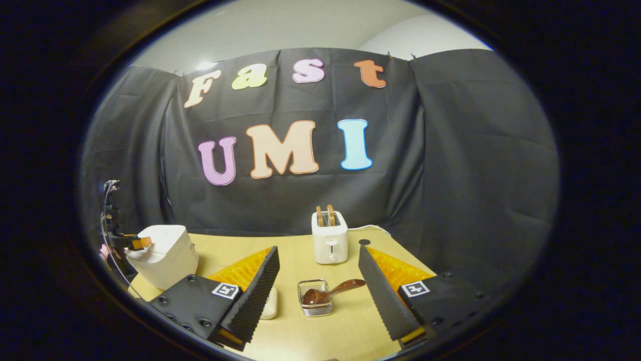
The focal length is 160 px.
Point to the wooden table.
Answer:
[300, 331]

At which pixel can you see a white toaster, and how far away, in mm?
(329,237), 483 mm

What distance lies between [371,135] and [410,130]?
245mm

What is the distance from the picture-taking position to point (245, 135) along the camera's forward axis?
72.3 centimetres

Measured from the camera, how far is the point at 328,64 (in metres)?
0.671

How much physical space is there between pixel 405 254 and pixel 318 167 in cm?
59.4

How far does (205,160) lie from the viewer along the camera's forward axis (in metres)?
0.712

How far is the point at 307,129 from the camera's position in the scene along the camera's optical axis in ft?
2.424

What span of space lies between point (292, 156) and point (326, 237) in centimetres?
46.3

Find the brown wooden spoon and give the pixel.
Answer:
(333,291)

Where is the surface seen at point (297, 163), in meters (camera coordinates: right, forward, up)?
(-0.110, 0.763, 0.114)

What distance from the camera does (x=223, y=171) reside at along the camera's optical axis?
0.740 metres

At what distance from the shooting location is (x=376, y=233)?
0.727m

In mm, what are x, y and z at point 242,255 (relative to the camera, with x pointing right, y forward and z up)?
(-332, 568, -341)

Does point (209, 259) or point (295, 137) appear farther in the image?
point (295, 137)

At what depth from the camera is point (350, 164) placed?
770mm

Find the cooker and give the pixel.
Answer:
[168,255]

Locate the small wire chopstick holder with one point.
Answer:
(313, 309)

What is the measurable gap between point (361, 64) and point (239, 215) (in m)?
1.201

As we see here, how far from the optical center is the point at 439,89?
22.73 inches

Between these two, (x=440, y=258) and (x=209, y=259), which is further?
(x=440, y=258)
